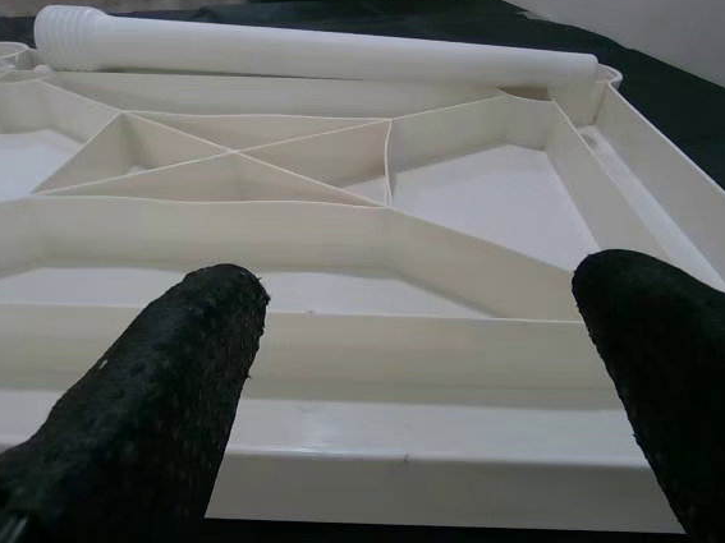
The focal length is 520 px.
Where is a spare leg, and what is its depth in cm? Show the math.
Position in the image: (321, 54)
Endpoints: (34, 37), (598, 62)
Size in pixels = √((598 - 34)² + (62 - 37)²) = 565 px
True size ≈ 39.5 cm
Distance from the camera = focal length · true size / size in pixels = 520 · 39.5 / 565 = 36.4 cm
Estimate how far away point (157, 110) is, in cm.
36.7
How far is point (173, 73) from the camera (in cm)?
35.9
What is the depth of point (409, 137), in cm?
31.9
